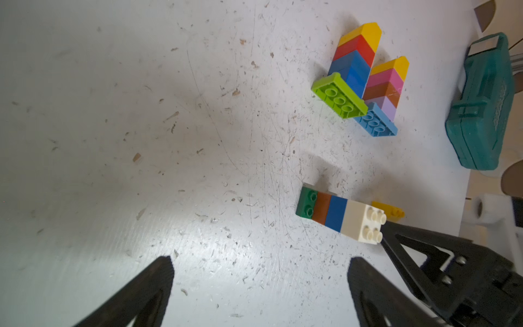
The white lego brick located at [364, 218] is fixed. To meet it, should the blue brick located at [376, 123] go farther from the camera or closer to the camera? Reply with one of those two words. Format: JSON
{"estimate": "closer"}
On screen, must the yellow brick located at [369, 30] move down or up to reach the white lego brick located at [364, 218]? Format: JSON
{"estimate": "down"}
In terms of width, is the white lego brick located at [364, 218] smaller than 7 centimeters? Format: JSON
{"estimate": true}
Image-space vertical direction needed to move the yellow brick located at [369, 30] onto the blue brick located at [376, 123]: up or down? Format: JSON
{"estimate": "down"}
